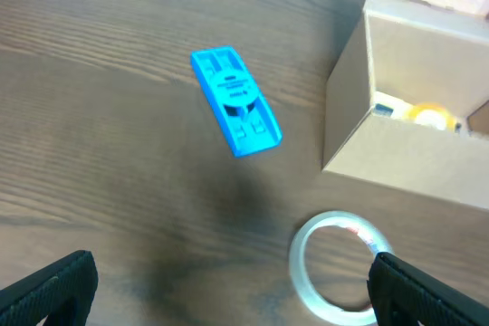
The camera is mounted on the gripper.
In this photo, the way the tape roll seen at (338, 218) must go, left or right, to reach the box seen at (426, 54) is right.
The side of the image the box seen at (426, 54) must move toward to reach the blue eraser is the left.
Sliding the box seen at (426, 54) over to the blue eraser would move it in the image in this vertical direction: down.
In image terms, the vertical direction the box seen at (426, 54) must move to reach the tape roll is down.
